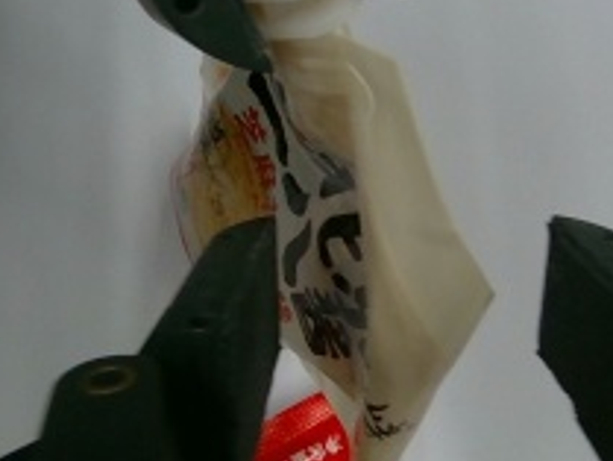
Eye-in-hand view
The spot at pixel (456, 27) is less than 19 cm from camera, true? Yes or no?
No
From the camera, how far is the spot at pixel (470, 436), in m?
The spot at pixel (470, 436) sits about 0.23 m away.
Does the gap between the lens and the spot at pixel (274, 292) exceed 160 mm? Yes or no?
No
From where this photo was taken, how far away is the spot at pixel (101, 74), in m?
Looks like 0.24 m.
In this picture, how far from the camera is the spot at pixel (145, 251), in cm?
That's 23 cm.
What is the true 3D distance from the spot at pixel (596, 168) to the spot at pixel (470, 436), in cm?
That's roughly 12 cm.
